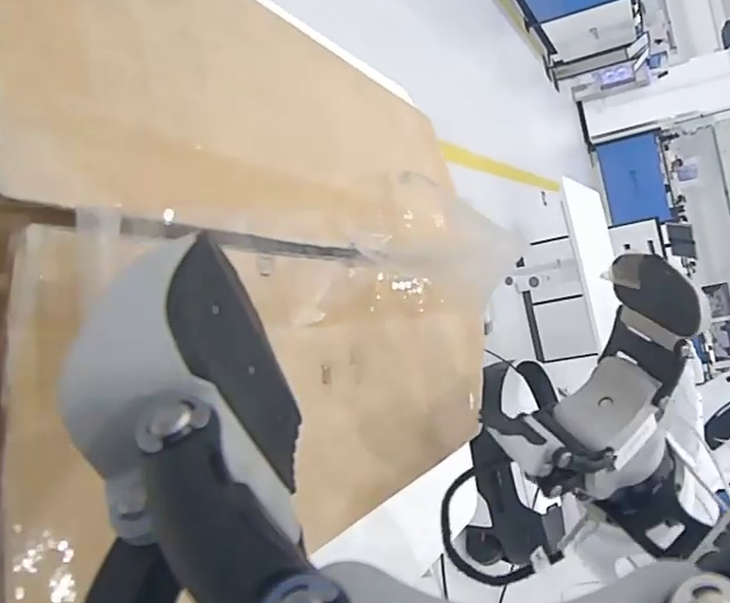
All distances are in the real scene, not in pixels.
The estimated distance from the spot at pixel (123, 303) to the spot at pixel (569, 13) is 223.8 inches.
The estimated distance from the spot at pixel (341, 512) to the spot at pixel (434, 270) is 6.1 inches.
The estimated distance from the spot at pixel (385, 417) to the spot at pixel (89, 64) is 7.7 inches.
The spot at pixel (341, 512) lies at roughly 10.1 inches from the camera.
The z-distance from the camera to the spot at pixel (434, 270) is 13.8 inches.
